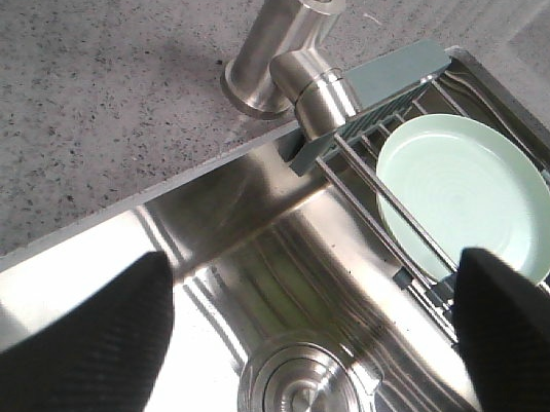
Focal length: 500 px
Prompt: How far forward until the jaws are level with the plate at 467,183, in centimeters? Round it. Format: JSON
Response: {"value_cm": 35}

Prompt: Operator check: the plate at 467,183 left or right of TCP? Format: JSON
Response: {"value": "right"}

